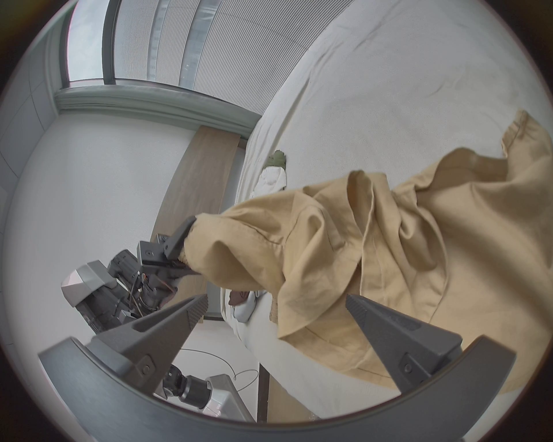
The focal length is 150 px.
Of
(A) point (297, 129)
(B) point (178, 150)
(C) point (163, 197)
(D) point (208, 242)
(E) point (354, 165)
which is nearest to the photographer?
(D) point (208, 242)

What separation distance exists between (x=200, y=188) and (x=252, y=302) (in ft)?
2.842

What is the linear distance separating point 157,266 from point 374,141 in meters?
0.367

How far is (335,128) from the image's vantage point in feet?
0.850

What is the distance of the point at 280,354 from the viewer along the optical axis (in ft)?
0.817

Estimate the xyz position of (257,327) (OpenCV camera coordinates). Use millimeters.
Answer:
(-53, 298, 363)

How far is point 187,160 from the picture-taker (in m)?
0.979

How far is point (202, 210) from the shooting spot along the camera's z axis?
91.7 cm

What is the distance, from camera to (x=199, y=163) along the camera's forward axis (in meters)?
1.009

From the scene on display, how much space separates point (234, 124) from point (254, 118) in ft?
0.591

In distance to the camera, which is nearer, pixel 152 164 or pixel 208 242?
pixel 208 242

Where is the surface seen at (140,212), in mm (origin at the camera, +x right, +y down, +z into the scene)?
(-891, -61, 766)

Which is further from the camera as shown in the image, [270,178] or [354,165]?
[270,178]

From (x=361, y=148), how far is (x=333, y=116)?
135 millimetres

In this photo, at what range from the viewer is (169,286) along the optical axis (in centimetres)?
21.3

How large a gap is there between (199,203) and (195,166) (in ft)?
1.038

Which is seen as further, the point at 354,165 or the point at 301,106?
the point at 301,106

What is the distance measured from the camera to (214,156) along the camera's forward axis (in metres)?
1.078

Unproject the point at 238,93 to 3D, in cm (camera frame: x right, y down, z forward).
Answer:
(-30.8, -105.1, 96.6)

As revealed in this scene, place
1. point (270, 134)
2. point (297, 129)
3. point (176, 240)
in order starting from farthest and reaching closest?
point (270, 134)
point (297, 129)
point (176, 240)

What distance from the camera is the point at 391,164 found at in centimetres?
15.3

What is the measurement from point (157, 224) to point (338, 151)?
3.294 feet

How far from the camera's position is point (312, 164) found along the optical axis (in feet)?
1.026
